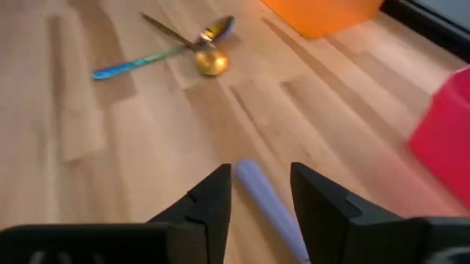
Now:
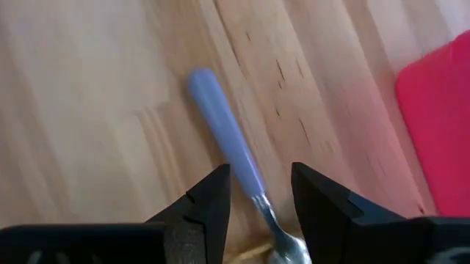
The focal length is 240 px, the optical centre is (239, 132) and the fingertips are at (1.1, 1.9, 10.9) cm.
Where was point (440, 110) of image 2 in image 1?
[451, 152]
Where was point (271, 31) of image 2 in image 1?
[293, 128]
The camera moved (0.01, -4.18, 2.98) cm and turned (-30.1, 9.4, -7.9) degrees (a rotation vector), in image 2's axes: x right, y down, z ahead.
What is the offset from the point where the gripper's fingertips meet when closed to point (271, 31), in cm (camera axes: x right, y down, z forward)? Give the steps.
Same point in image 1: (293, 128)
Lens distortion: small
Without the rotation = (293, 128) rotated by (30.1, -9.4, 7.9) degrees = (267, -4)
Parallax in y = -4 − 31 = -35 px
Pixels from centre = -4 − 132 = -136 px
Depth = (focal length × move down − pixels from centre × move ahead) / parallax = (240 × (-4.18) − (-136) × 2.98) / (-35) = (-1003.2 − (-405.28)) / (-35) = -597.92 / (-35) = 17.1 cm
Right of the camera = (x − centre x) × depth / focal length = (271 − 239) × 17.1 / 240 = 2.3 cm
Down from the camera = (y − centre y) × depth / focal length = (31 − 132) × 17.1 / 240 = -7.2 cm
Offset = (right, down, depth) − fingertips = (2.3, -7.2, 17.1) − (1.1, 1.9, 10.9) = (1.2, -9.1, 6.2) cm
Would the fingertips close on that exact spot? no
